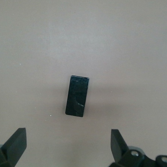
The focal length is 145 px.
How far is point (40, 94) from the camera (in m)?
0.570
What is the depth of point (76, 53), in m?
0.548
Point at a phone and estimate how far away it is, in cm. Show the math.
Pixel: (77, 96)
Endpoints: (74, 115), (80, 76)
Apparent span = √((80 - 74)² + (115 - 76)²) = 39 px
Physical span ≈ 15.6 cm
Depth = focal length · physical span / apparent span = 145 · 15.6 / 39 = 58.0 cm
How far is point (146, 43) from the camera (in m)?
0.538
